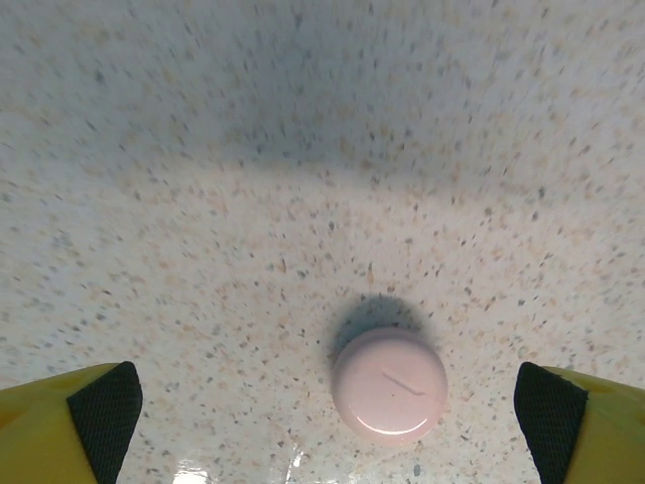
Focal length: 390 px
Input: from the fingertips, is the pink charging case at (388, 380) under 3.3 centimetres away
Yes or no?
Output: No.
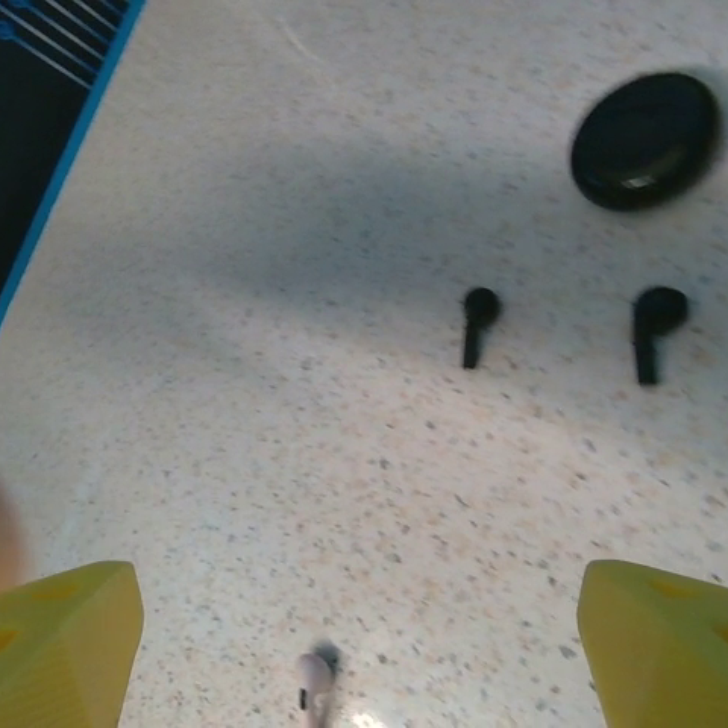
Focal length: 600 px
Input: from the fingertips, is the black earbud at (658, 307) under 6.2 centimetres away
Yes or no?
Output: No.
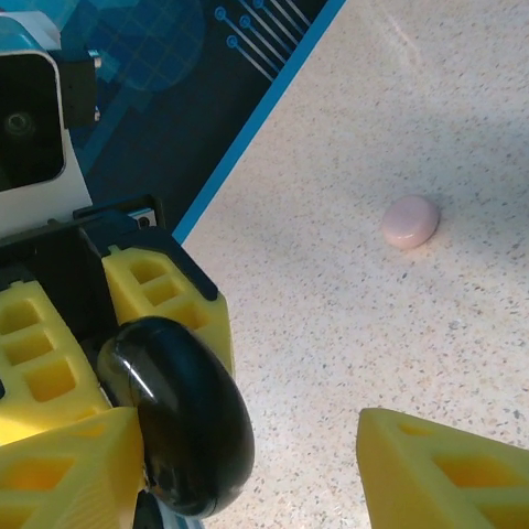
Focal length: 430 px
Input: from the fingertips, is the small pale pink blob under 16 centimetres away
Yes or no?
Output: No.
